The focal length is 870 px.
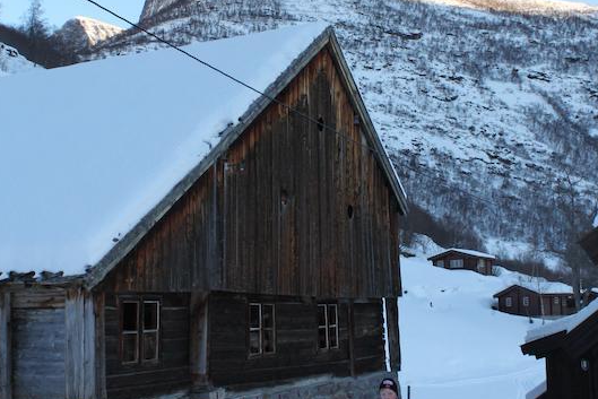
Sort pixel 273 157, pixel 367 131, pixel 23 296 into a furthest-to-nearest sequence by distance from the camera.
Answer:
pixel 367 131, pixel 273 157, pixel 23 296

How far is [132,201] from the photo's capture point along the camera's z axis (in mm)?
13341

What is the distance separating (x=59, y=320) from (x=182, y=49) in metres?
6.94

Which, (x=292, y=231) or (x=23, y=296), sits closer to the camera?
(x=23, y=296)

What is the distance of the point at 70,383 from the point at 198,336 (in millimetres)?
3188

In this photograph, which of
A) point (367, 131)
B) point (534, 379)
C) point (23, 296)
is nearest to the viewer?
point (23, 296)

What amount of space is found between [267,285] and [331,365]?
182 inches

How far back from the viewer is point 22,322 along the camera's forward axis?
1347 cm

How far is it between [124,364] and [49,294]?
1.71m

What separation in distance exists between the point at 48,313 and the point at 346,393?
9618mm

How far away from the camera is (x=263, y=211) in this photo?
677 inches

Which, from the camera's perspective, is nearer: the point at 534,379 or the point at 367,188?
the point at 367,188

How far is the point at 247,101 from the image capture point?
1631 cm

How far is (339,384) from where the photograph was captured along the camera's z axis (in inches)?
816

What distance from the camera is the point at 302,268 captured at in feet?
61.2

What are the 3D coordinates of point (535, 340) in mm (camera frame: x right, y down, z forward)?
(4662, 2786, 17080)

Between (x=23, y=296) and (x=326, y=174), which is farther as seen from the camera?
(x=326, y=174)

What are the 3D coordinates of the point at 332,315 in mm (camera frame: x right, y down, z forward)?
(833, 2833, 21299)

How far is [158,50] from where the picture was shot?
69.6ft

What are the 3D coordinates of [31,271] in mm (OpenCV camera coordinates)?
(-3857, 1037, 12757)

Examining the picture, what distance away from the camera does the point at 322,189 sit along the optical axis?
19.8 metres

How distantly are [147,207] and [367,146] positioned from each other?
33.0ft

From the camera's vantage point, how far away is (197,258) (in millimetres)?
15021
